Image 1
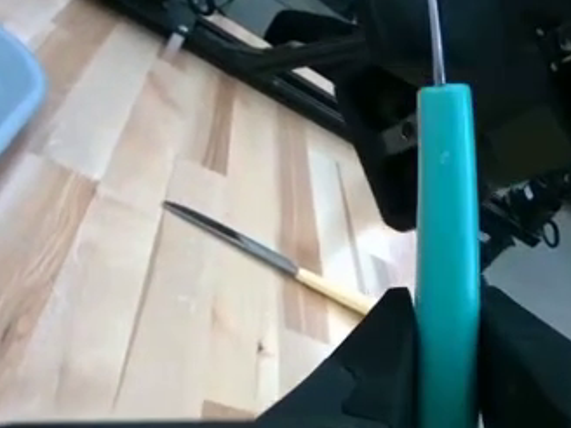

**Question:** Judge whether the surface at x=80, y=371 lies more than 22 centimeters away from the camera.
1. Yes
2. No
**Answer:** 1.

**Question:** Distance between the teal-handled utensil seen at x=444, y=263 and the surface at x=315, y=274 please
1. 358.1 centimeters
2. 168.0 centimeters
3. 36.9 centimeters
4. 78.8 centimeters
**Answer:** 3.

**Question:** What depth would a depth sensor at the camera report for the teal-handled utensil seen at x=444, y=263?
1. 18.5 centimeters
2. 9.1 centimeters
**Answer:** 2.

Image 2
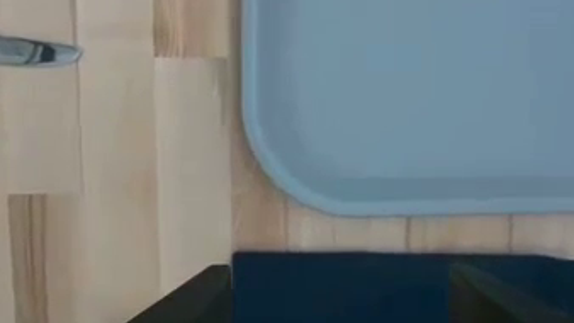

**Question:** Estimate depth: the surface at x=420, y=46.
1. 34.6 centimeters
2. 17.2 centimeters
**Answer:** 1.

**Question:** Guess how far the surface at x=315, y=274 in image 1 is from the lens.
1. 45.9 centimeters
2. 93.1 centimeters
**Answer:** 1.

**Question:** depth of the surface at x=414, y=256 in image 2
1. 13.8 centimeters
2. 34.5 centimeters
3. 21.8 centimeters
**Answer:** 2.

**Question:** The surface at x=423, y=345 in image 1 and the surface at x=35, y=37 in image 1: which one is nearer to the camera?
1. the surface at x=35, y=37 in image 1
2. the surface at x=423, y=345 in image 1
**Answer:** 2.

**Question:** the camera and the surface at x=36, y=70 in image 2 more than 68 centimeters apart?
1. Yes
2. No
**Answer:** 2.

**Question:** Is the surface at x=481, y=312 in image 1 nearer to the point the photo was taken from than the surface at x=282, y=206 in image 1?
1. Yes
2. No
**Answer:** 1.

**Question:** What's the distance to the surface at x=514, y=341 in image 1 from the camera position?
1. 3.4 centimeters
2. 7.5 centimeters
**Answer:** 2.

